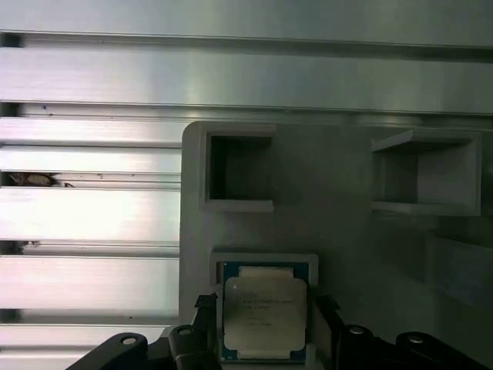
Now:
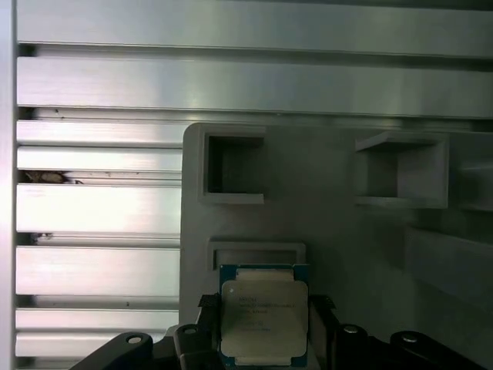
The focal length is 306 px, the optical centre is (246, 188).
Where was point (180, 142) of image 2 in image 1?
[179, 141]
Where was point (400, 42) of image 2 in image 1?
[421, 32]
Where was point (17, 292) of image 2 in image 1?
[1, 306]
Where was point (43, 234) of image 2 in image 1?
[29, 242]
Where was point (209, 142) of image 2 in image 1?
[212, 142]
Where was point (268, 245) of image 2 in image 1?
[276, 255]
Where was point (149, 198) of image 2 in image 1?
[145, 203]
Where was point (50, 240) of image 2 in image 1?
[37, 249]
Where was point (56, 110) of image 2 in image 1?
[44, 106]
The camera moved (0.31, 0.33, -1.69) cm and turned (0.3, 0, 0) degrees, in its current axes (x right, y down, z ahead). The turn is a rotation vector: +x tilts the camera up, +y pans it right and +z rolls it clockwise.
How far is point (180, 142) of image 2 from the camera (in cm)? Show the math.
In image 1: (179, 141)
Lens distortion: small
With the camera's turn undone = (179, 141) rotated by (-0.3, 0, 0) degrees = (179, 143)
Parallax in x = 179 - 180 = -1 px, too small to triangulate
Depth ≈ 19.4 cm
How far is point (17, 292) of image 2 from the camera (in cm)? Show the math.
In image 1: (1, 306)
Lens distortion: small
With the camera's turn undone = (1, 306) rotated by (-0.3, 0, 0) degrees = (1, 308)
Parallax in x = 1 - 17 = -16 px
Pixels from centre = 1 - 246 = -245 px
Depth = (focal length · move right - pixels from centre · move ahead) / parallax = (306 · 0.31 - (-245) · (-1.69)) / (-16) = (94.86 - 414.05) / (-16) = -319.19 / (-16) = 19.9 cm
